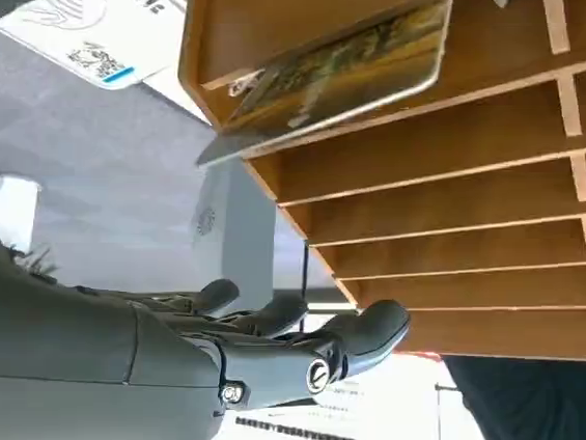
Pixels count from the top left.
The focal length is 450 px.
Along the viewing axis, the spot at pixel column 358, row 416 lies beyond the spot at pixel column 562, row 129 by 4.826 meters.
Between the spot at pixel column 524, row 101 and the spot at pixel column 426, row 34, the one that comes first in depth is the spot at pixel column 426, row 34.
As far as I can tell, the spot at pixel column 26, row 146 is 2.148 meters from the camera.
Measured point to point, the spot at pixel column 26, row 146 and the spot at pixel column 358, row 416 are 4.269 meters apart.
A string stretched from the spot at pixel column 534, row 257 to the spot at pixel column 524, row 101 would measure 0.057 meters.
From the spot at pixel column 562, row 129 to the spot at pixel column 456, row 270 it is 0.067 meters.
